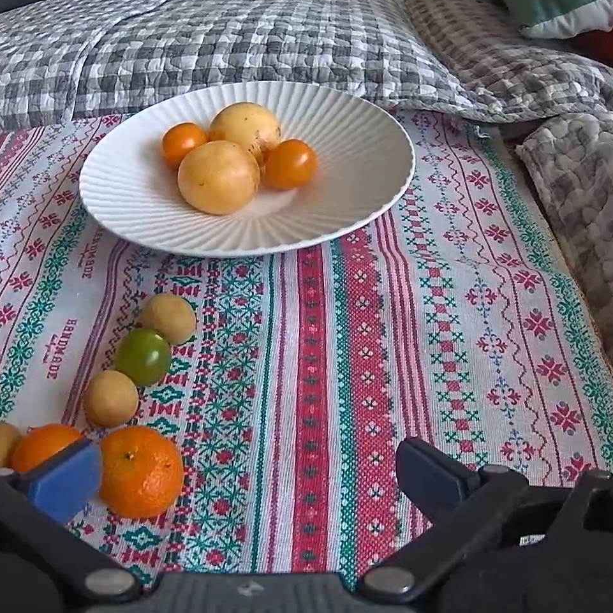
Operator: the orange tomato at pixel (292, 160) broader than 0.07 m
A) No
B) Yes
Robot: A)
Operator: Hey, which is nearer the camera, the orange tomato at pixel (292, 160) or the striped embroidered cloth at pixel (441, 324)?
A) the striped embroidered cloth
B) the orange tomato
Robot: A)
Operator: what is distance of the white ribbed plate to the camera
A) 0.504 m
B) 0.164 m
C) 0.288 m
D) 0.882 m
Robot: C)
